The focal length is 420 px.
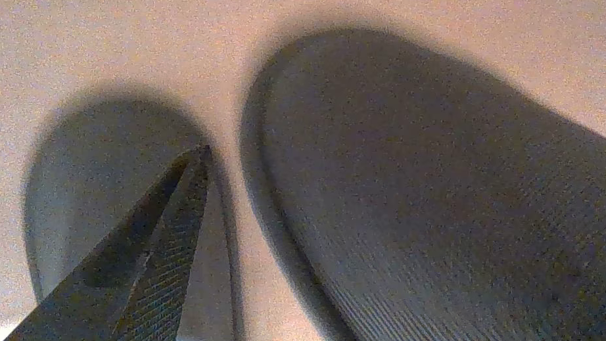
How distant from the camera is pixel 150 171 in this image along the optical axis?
24.0cm

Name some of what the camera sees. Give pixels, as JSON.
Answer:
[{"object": "pale floor", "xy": [123, 14]}, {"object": "slippers", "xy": [464, 231]}]

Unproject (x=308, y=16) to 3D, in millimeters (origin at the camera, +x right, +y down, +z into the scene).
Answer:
(4, -101, 279)

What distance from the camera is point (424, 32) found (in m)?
0.284

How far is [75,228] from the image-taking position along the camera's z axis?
0.231 metres

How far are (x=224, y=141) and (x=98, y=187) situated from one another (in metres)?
0.070

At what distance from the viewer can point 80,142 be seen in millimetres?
245

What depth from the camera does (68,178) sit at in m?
0.239

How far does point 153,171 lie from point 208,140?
0.034 meters

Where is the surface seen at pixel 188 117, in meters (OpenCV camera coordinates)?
(-0.065, -0.030, 0.254)

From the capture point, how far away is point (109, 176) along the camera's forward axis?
0.239 meters

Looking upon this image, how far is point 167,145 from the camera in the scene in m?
0.246

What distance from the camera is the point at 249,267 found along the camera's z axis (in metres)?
0.242
